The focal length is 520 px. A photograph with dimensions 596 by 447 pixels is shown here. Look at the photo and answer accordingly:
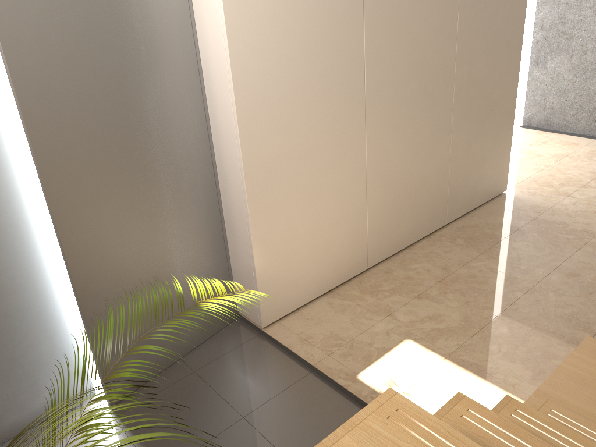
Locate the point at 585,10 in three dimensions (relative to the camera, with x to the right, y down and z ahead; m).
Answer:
(2.67, -1.98, 4.79)

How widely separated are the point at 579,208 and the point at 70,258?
131 inches

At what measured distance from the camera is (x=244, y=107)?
2188mm

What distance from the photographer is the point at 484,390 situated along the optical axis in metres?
2.17

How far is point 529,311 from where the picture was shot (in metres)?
2.64

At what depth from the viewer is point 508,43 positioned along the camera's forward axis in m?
3.43

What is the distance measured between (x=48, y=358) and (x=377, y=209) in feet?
6.03

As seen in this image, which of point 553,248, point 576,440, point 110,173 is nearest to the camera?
point 576,440

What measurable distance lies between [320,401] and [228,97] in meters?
1.35

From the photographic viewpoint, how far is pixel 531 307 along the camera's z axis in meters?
2.66

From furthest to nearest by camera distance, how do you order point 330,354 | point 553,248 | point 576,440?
point 553,248
point 330,354
point 576,440

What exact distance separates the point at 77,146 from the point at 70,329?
81cm

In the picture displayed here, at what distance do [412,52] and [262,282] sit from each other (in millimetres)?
1482

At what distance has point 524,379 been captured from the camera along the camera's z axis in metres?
2.21

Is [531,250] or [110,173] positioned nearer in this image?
[110,173]

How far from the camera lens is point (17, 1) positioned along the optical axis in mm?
1631

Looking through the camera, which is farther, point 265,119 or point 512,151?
point 512,151

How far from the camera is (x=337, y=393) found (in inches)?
88.7

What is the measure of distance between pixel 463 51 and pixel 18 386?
291cm

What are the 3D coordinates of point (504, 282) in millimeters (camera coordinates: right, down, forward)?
(1157, 330, 2886)

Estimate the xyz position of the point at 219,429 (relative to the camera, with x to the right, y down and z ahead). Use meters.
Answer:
(-0.32, 0.85, 2.12)

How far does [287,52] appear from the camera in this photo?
7.40ft

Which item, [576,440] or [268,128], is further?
[268,128]
